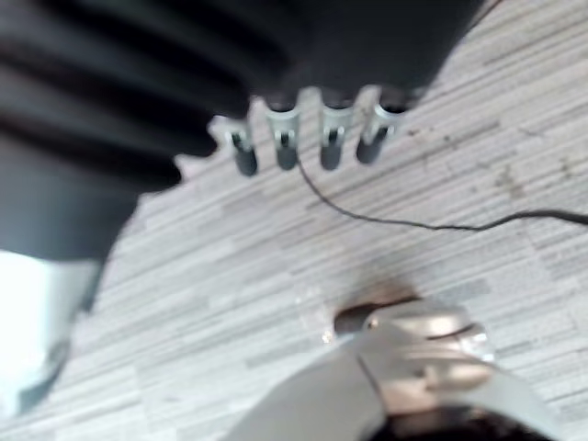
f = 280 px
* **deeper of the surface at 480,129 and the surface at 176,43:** the surface at 480,129
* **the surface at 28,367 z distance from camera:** 145 mm
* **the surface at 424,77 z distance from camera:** 69 mm
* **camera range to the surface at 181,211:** 732 mm
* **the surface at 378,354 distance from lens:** 135 mm
